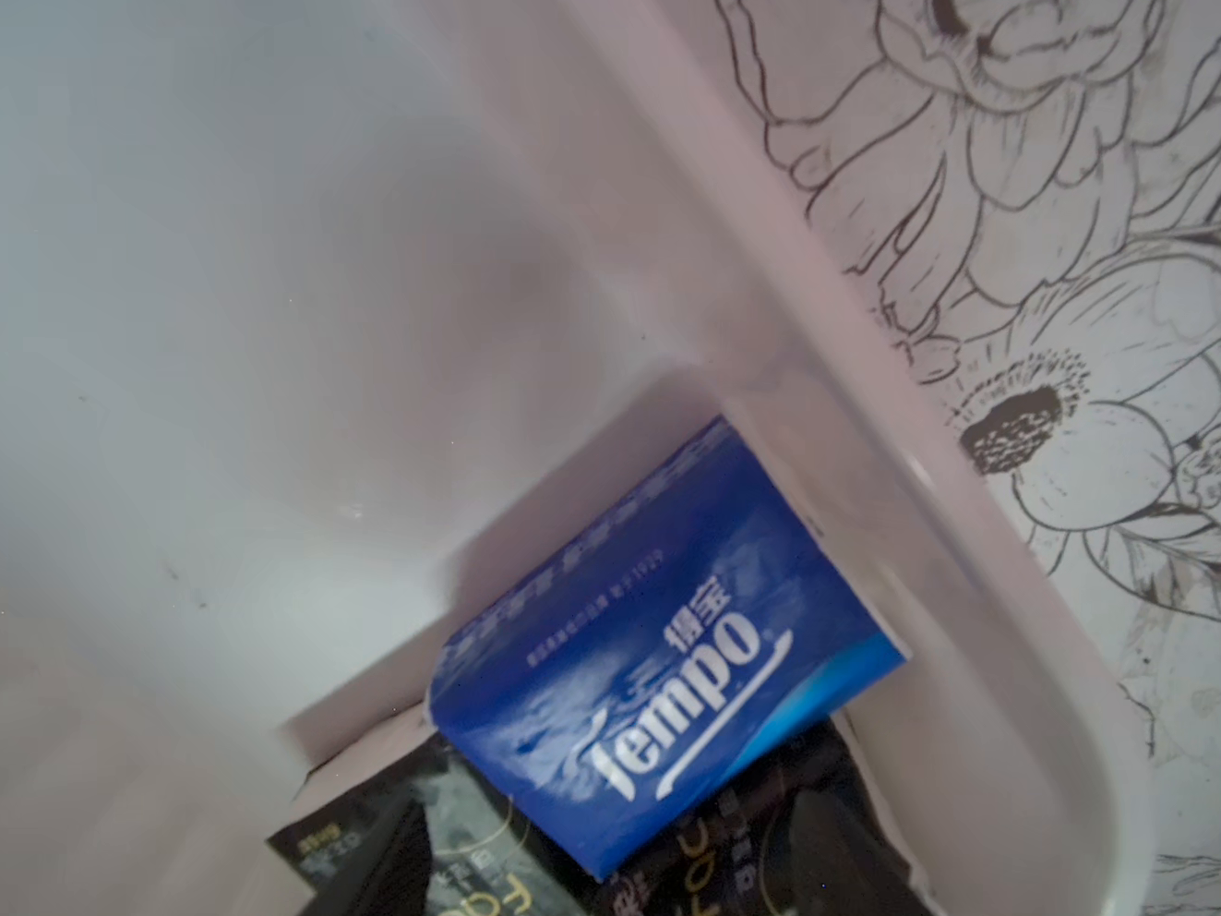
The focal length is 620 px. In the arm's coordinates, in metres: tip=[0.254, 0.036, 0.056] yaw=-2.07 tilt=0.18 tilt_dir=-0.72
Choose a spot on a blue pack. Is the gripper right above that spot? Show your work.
Blue pack: at (687, 636)
Spot straight below the gripper: (612, 749)
Gap right in the image ~ 0.013 m
Gap up in the image ~ 0.021 m
Image right, in the arm's axes = (cos(yaw), sin(yaw)) = (cos(-2.07), sin(-2.07)) = (-0.479, -0.878)
Image up, in the arm's axes = (-sin(yaw), cos(yaw)) = (0.878, -0.479)
Move = gap right * image right + gap up * image up = 0.013 * (-0.479, -0.878) + 0.021 * (0.878, -0.479) = (0.012, -0.021) m
Goal = tip + move = (0.254, 0.036) + (0.012, -0.021) = (0.266, 0.015) m
Length of the move = sqrt(0.012**2 + (-0.021)**2) = 0.024 m
Lined up (within 0.02 m)? 0.024 >= 0.02, so no
